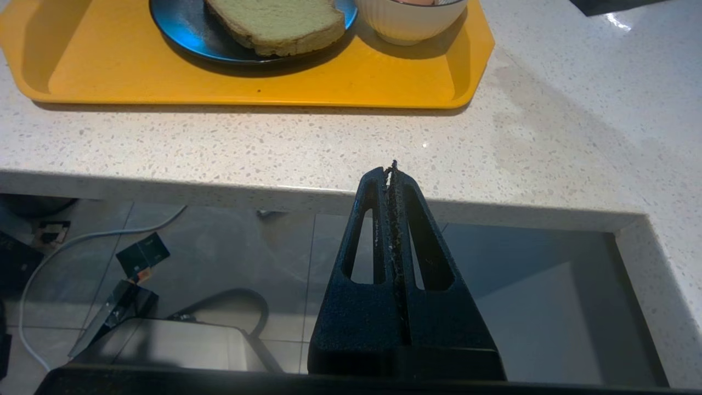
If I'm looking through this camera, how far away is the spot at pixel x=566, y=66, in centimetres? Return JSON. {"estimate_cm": 37.0}
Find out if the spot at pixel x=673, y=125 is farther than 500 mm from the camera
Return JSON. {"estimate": false}
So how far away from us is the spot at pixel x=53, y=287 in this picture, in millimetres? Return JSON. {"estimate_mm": 1034}
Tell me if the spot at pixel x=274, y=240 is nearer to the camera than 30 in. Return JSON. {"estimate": false}
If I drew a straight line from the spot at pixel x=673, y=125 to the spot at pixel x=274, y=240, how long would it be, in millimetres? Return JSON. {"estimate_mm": 1018}
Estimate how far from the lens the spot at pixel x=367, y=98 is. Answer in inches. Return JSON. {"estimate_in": 12.6}
